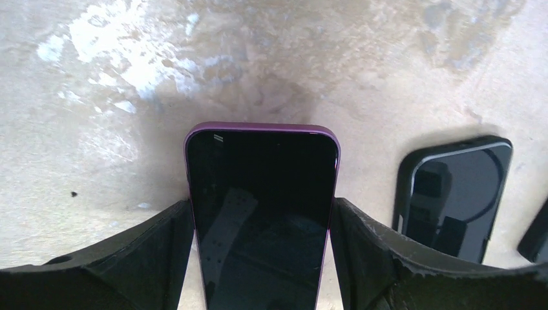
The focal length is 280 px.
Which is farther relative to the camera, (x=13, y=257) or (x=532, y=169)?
(x=532, y=169)

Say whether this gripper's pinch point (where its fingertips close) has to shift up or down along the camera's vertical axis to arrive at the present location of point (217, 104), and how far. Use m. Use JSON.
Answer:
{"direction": "up", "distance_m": 0.050}

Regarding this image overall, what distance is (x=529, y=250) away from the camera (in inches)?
9.23

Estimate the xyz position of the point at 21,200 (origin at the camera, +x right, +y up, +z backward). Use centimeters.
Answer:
(-12.1, -2.0, -12.9)

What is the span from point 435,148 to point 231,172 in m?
0.121

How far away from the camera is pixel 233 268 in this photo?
0.161m

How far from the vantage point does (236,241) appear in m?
0.151

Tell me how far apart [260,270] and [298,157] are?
7.7cm

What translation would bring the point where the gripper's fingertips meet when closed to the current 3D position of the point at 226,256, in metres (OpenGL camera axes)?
(-0.021, -0.030, -0.008)

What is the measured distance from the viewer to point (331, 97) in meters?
0.142

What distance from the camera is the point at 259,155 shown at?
128mm

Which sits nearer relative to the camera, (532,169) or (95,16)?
(95,16)

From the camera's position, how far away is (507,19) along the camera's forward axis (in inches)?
5.69

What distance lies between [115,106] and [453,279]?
13.2 centimetres

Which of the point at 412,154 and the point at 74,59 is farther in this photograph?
the point at 412,154

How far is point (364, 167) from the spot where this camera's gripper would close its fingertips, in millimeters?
65

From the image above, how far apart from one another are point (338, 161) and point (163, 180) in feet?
0.288

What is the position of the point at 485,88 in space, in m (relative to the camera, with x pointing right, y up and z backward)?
(0.121, 0.041, -0.161)

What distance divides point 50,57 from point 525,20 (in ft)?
0.746

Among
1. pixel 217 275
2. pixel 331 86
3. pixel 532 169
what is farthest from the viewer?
pixel 532 169

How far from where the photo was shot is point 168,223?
11.0 cm

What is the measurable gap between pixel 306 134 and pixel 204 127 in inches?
1.79

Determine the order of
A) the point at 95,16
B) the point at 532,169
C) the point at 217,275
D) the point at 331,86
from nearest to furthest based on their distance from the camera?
the point at 95,16
the point at 331,86
the point at 217,275
the point at 532,169

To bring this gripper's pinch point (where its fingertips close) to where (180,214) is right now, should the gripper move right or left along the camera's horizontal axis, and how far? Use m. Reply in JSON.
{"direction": "left", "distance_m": 0.036}

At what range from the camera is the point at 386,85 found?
146 millimetres

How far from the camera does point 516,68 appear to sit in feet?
0.523

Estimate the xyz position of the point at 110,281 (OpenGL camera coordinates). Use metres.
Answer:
(-0.045, -0.033, -0.074)
